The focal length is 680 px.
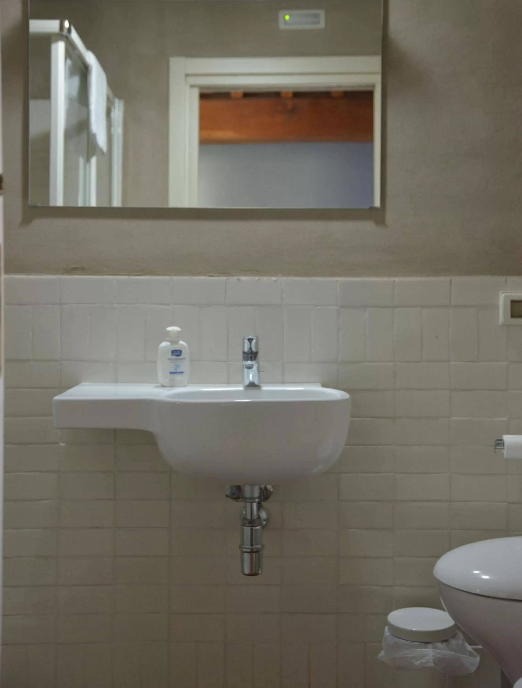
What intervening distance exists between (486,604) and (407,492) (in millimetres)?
451

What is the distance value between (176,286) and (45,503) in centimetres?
64

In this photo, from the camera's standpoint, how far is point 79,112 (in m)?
1.71

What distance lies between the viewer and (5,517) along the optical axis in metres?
1.70

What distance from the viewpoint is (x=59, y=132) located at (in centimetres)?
171

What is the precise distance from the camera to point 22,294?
170cm

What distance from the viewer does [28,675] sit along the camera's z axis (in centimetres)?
170

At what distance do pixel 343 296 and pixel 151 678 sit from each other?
1.07 m

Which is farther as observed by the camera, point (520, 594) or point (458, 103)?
point (458, 103)

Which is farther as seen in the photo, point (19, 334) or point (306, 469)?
point (19, 334)

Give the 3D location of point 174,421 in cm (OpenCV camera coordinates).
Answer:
(-18, 16, 138)

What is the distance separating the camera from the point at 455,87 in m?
1.72

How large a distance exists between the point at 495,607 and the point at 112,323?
1.08 meters

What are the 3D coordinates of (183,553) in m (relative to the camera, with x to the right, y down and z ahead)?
(-0.20, 0.53, 1.71)

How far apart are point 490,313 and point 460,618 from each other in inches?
29.4

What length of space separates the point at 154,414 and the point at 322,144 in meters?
0.81

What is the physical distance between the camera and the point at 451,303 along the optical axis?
1.71 m

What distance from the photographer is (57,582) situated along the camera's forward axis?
170cm

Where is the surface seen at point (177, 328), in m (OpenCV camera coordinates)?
(-0.20, -0.04, 1.67)

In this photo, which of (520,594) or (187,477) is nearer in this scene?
(520,594)

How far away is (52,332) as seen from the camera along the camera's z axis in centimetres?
171
